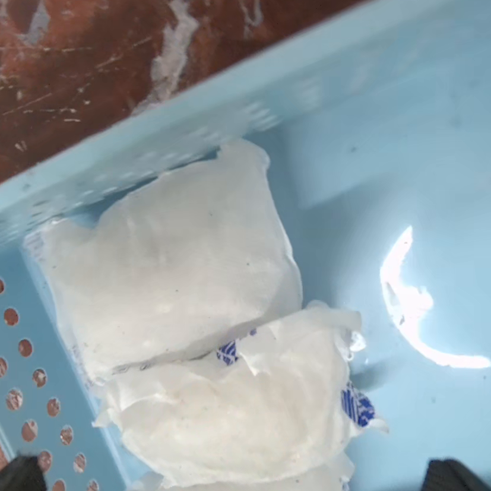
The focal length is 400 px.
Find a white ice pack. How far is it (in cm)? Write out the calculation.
Pixel: (164, 281)
Edge pixels: (57, 321), (279, 219)
Size in pixels = sqrt((279 - 57)^2 + (321 - 219)^2) = 244 px
Actual size: about 9.3 cm
Distance = focal length * actual size / size in pixels = 400 * 9.3 / 244 = 15.2 cm
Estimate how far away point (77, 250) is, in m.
0.15
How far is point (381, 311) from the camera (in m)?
0.17
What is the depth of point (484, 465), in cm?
17.9
